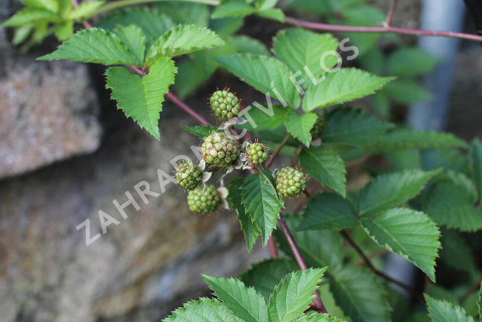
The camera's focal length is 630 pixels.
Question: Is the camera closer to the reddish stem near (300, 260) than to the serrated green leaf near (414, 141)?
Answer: yep

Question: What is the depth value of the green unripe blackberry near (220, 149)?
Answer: From the viewpoint of this photo, the green unripe blackberry near (220, 149) is 22.6 cm away.

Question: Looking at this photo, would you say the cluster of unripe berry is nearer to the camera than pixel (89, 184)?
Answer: yep

